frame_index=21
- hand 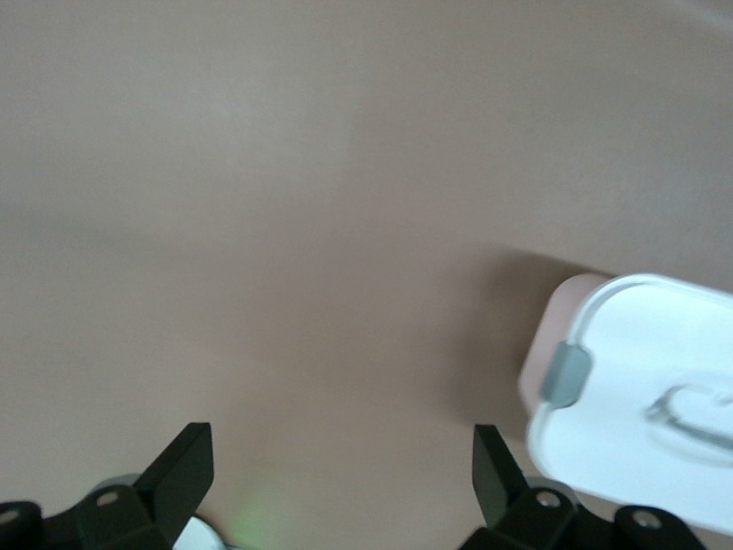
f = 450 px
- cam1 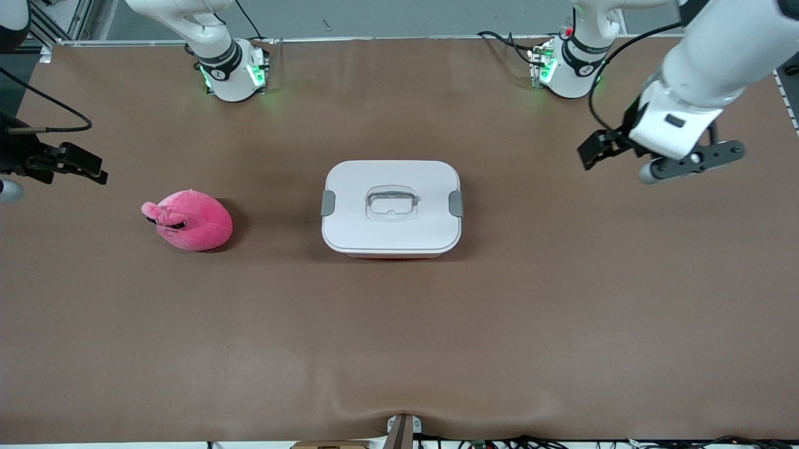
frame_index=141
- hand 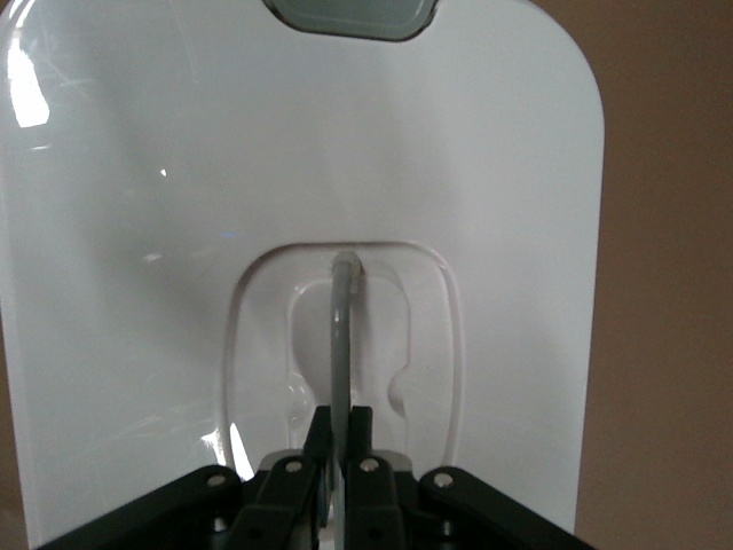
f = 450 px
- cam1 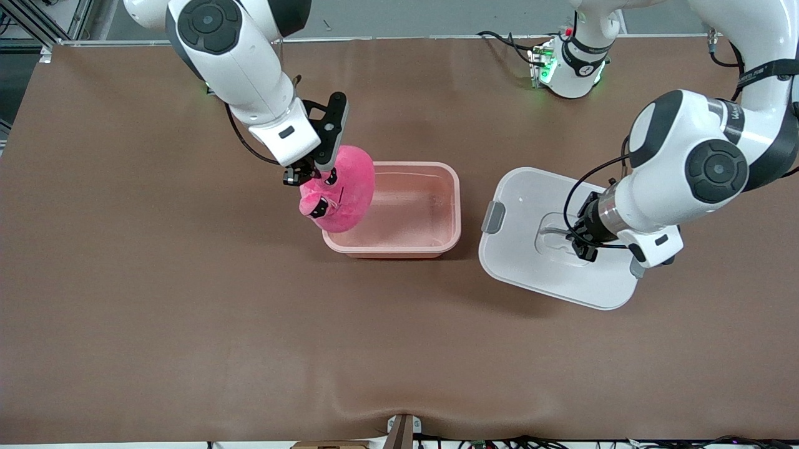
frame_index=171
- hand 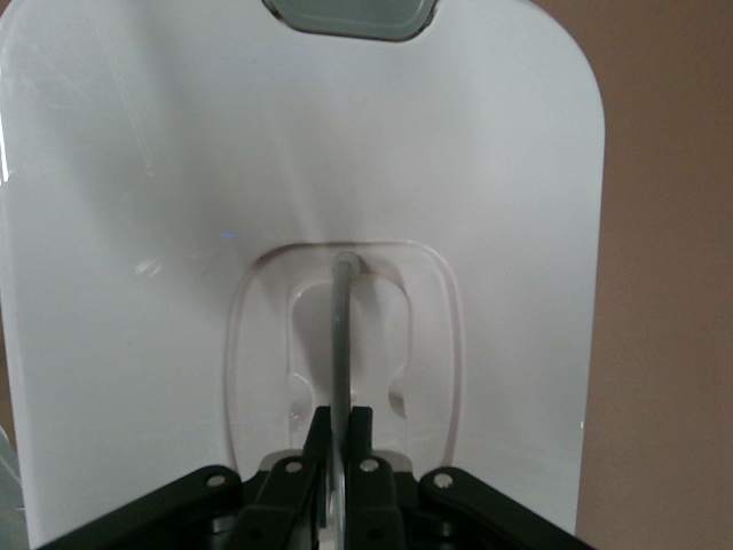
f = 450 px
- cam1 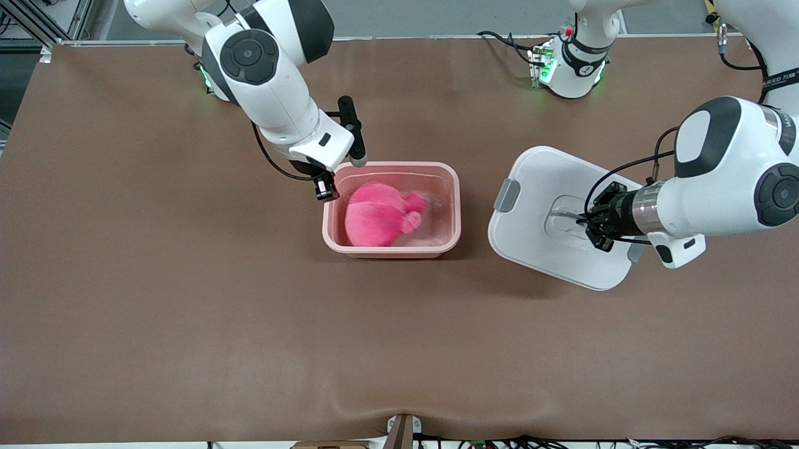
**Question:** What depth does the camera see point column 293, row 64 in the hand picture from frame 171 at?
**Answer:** 15.4 cm or so.

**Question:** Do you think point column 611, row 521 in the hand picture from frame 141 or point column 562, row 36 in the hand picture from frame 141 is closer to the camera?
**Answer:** Point column 562, row 36 in the hand picture from frame 141, it seems.

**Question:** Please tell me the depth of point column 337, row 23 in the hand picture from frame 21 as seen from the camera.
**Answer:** 52.7 cm, roughly.

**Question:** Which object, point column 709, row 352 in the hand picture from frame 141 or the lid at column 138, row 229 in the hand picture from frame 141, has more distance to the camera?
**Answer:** Point column 709, row 352 in the hand picture from frame 141 is the farther one.

